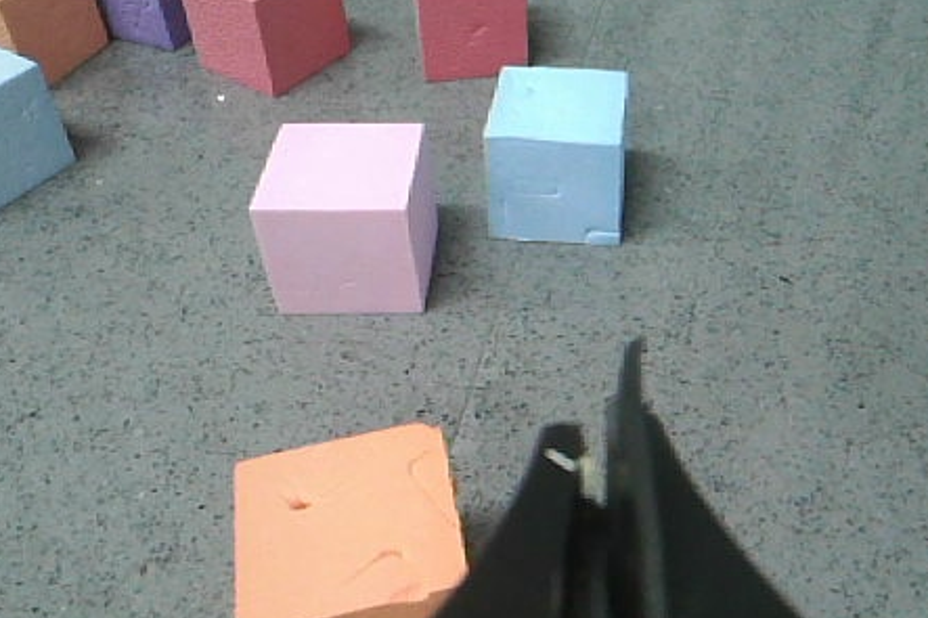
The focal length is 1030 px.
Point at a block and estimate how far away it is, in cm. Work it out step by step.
Pixel: (350, 549)
Edges: (236, 603), (463, 556)
Size in the image = √((463 − 236)² + (603 − 556)²) = 232 px
True size ≈ 6.2 cm
Distance from the camera = focal length × true size ÷ size in the image = 1030 × 6.2 ÷ 232 = 27.5 cm
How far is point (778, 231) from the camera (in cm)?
49.1
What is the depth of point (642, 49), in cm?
62.0
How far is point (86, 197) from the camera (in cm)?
50.9
